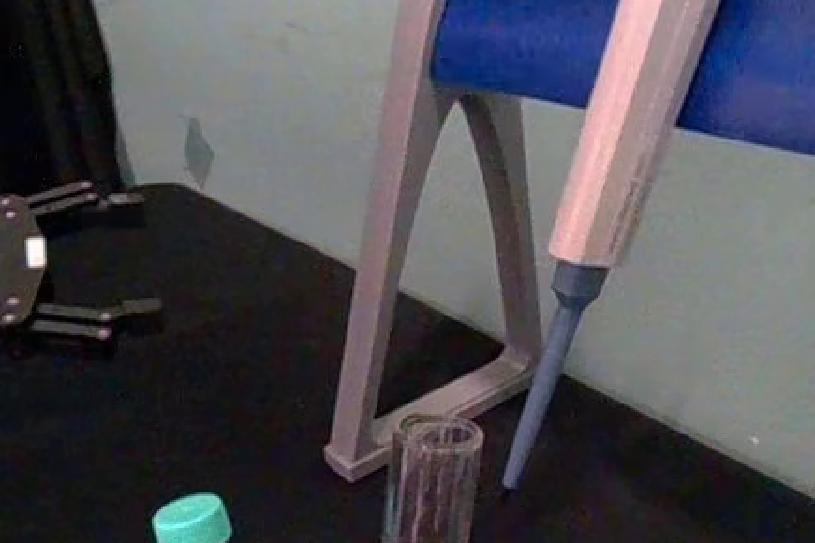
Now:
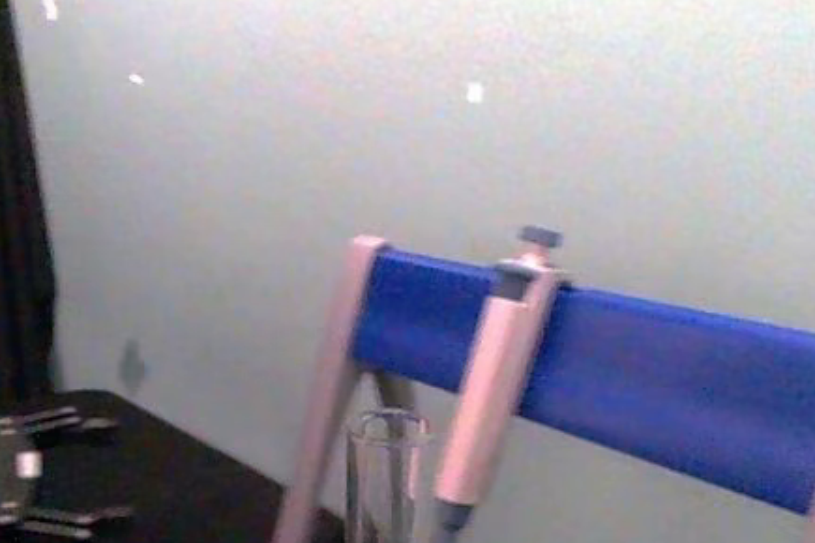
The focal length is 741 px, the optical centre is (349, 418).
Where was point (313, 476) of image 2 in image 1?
[390, 248]
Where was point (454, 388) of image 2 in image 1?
[579, 101]
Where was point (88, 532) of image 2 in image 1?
[108, 331]
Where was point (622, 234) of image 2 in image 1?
out of view
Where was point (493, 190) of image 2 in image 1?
out of view
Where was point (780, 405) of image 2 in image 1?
out of view
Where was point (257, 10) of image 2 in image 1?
out of view
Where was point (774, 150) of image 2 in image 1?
out of view
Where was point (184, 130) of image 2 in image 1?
out of view
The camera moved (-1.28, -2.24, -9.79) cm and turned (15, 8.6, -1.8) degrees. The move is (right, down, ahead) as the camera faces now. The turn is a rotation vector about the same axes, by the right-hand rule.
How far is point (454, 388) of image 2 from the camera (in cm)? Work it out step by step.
Match in image 1: (579, 101)
Lens distortion: small
Without the rotation = (579, 101) rotated by (-15, -8.6, 1.8) degrees = (456, 323)
Disparity in y = 323 − 388 = -65 px
Pixels from centre = 323 − 418 = -95 px
Depth = (focal length × move down − pixels from centre × move ahead) ÷ disparity = (741 × (-2.24) − (-95) × (-9.79)) ÷ (-65) = (-1659.84 − 930.05) ÷ (-65) = -2589.89 ÷ (-65) = 39.8 cm
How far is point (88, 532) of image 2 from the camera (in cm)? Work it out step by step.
Match in image 1: (108, 331)
Lens distortion: small
Without the rotation = (108, 331) rotated by (-15, -8.6, 1.8) degrees = (-24, 517)
Disparity in x = -24 − 88 = -112 px
Pixels from centre = -24 − 349 = -373 px
Depth = (focal length × move right − pixels from centre × move ahead) ÷ disparity = (741 × (-1.28) − (-373) × (-9.79)) ÷ (-112) = (-948.48 − 3651.67) ÷ (-112) = -4600.15 ÷ (-112) = 41.1 cm
